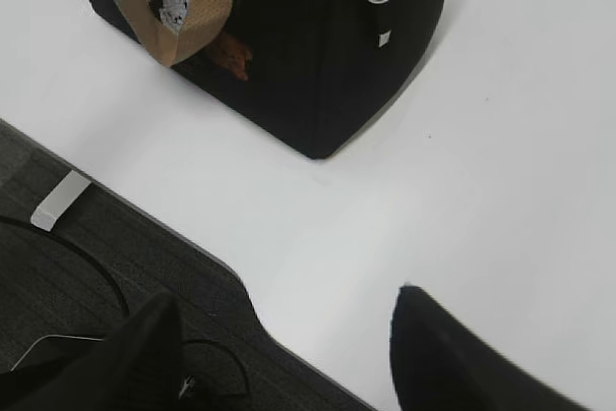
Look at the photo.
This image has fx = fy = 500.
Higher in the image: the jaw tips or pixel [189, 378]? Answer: The jaw tips
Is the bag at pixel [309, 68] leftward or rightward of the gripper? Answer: Right
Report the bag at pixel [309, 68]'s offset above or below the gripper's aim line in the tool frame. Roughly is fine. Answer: 3 centimeters up
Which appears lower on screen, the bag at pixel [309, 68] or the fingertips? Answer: The fingertips
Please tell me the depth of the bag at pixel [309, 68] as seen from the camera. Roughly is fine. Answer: Roughly 30 centimeters
